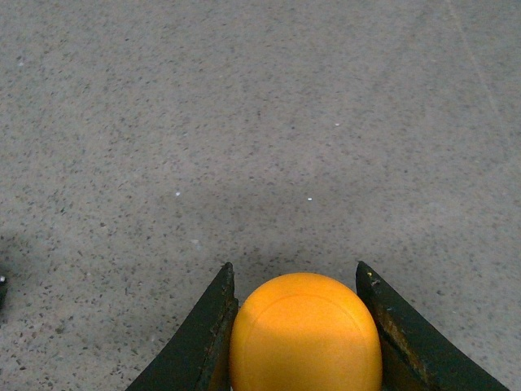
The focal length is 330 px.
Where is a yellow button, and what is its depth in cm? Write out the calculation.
Pixel: (304, 334)
Endpoints: (232, 331), (377, 331)
Span in the image = 377 − 232 = 145 px
True span ≈ 3.5 cm
Distance = focal length × true span ÷ span in the image = 330 × 3.5 ÷ 145 = 8.0 cm
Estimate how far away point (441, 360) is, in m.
0.062
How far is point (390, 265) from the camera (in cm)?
21.2
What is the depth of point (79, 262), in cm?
19.1
